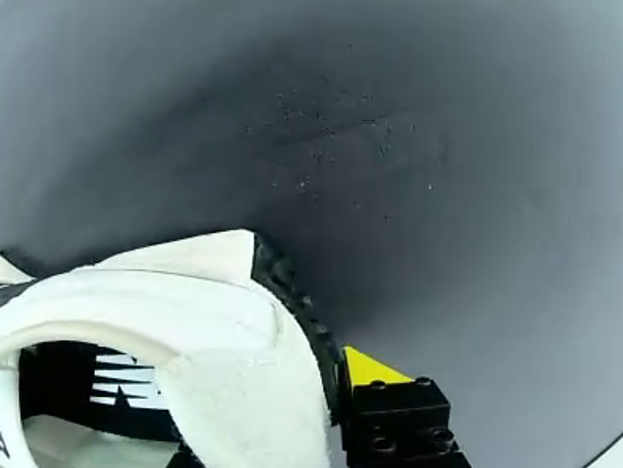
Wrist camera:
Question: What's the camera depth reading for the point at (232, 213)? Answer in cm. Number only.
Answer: 14.0

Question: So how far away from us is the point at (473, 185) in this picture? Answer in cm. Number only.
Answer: 14.2

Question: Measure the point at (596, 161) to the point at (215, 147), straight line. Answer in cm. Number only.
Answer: 21.4

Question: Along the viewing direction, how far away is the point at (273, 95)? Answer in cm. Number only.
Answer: 13.6

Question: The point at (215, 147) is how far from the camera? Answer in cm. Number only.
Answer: 13.7

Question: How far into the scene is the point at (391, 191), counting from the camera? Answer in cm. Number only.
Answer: 14.1

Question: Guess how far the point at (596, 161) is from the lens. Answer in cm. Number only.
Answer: 14.3

